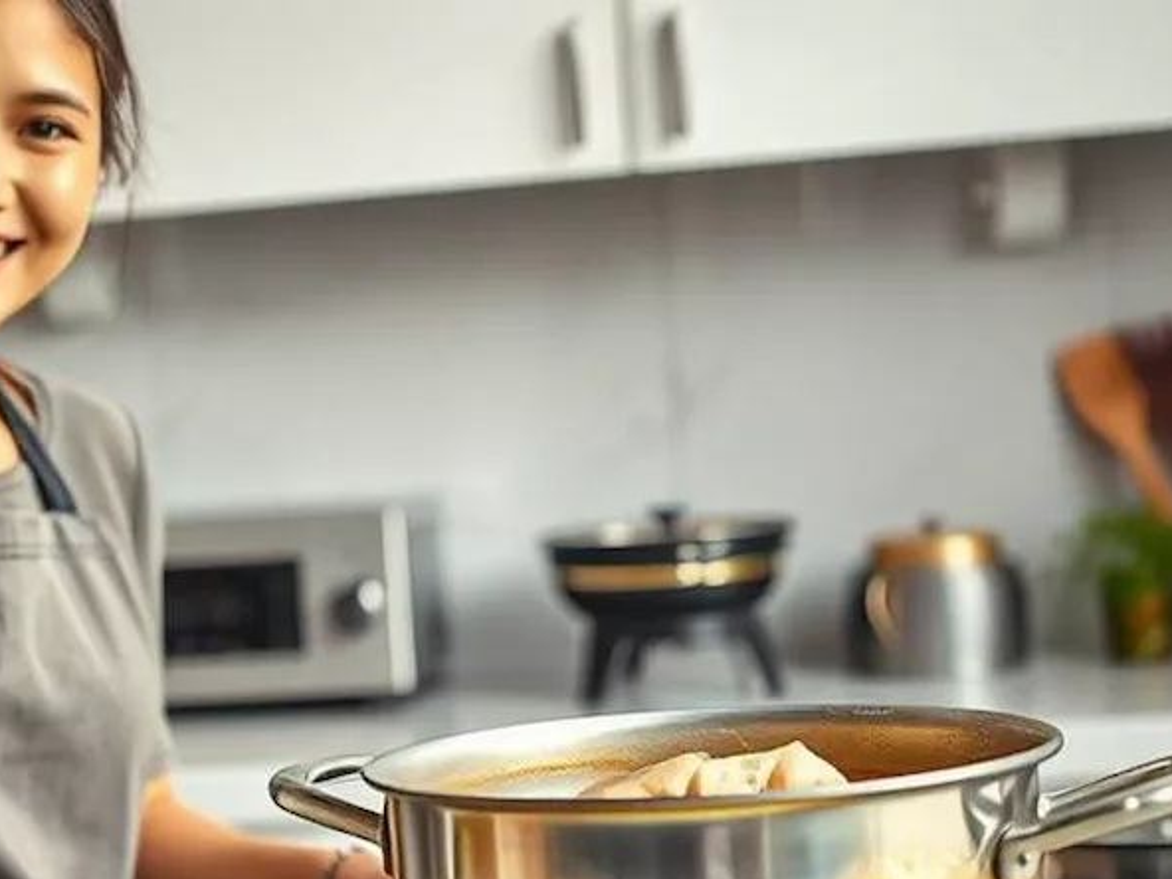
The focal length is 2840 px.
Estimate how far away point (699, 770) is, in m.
1.01
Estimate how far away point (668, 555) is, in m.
2.67
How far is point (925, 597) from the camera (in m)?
2.74
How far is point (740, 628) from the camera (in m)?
2.72
